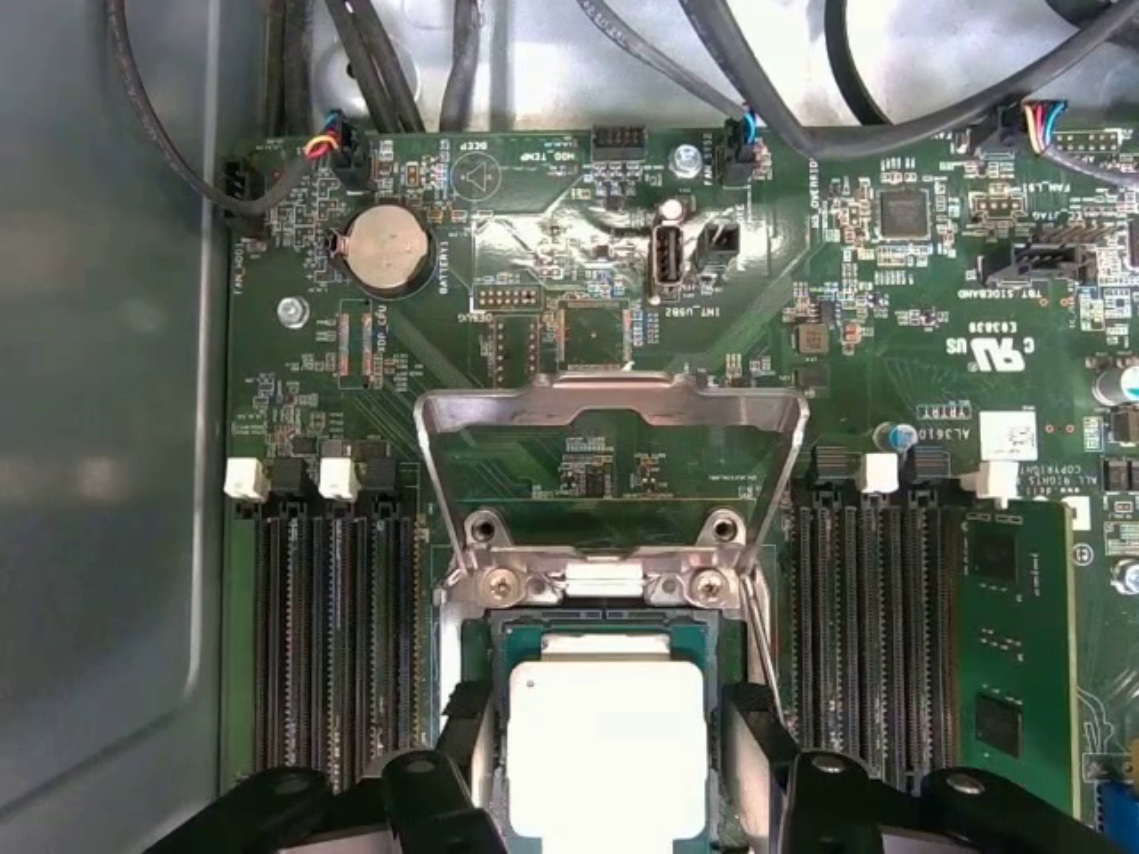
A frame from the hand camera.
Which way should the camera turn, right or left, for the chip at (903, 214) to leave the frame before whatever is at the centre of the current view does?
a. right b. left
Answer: b
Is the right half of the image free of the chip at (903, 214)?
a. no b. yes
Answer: a
